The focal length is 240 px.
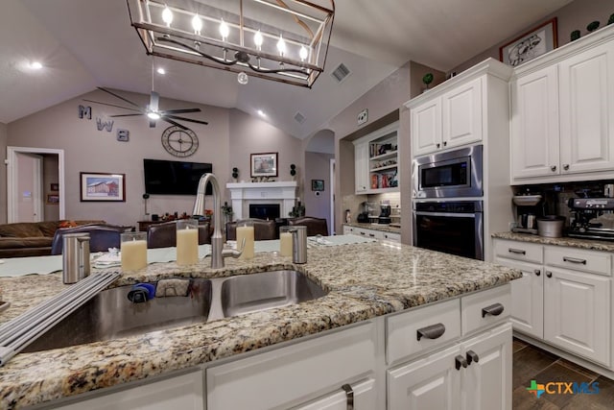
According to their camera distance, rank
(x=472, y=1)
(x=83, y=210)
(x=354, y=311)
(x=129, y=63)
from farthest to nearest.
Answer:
(x=83, y=210) → (x=129, y=63) → (x=472, y=1) → (x=354, y=311)

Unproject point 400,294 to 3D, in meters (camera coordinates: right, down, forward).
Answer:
(0.29, 0.27, 0.74)

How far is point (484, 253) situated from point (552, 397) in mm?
957

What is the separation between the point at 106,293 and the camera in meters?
0.88

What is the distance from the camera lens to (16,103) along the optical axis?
4.34 meters

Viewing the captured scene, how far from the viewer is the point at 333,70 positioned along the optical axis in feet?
11.6

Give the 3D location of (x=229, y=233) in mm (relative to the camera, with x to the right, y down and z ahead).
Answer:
(-712, 265, 2223)

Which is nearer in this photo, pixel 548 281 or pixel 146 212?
pixel 548 281

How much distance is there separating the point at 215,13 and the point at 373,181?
3.05 meters

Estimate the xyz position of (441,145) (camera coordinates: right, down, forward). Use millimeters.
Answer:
(1330, -587, 2379)

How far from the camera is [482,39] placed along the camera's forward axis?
239 centimetres

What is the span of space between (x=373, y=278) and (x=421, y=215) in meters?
1.98

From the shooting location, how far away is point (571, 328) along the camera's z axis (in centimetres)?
164

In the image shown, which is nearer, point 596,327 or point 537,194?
point 596,327

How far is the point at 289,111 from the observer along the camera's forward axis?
5391 mm

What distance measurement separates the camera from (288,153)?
659 centimetres

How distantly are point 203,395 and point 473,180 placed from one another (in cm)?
237

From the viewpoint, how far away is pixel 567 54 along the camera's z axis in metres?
1.75

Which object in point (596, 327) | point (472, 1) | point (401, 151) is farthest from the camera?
point (401, 151)

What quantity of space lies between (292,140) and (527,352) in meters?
5.95

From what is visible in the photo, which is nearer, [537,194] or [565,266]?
[565,266]

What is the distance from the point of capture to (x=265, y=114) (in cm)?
615

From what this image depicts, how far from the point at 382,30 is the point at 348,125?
5.41 feet
